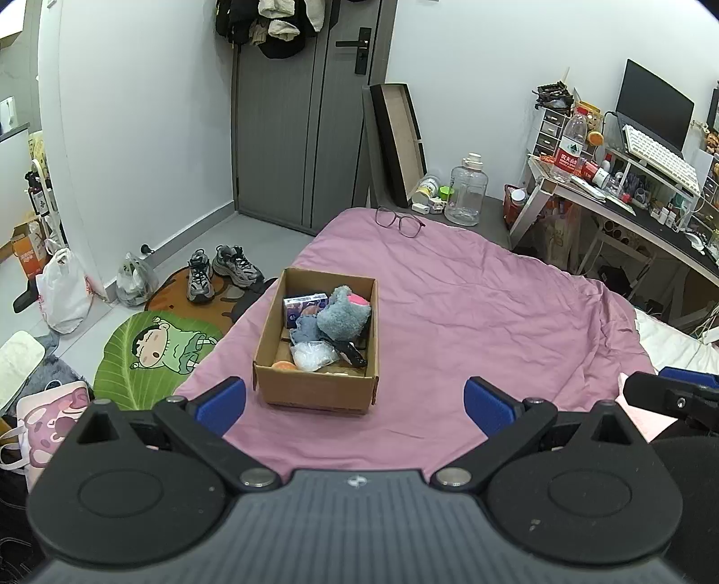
From where this photo was taken, how far away is the small purple printed carton at column 305, row 306 (cm)? Round it.

54

So how far away from us is the rumpled mauve bedsheet at column 471, row 306 in this picture (cm)? Round it.

65

Is the camera more than 70 cm away from the open-topped corrugated cardboard box at column 314, row 386? True or false?

False

What's the depth to the fuzzy grey plush toy at column 341, row 315 (cm)? Round it.

49

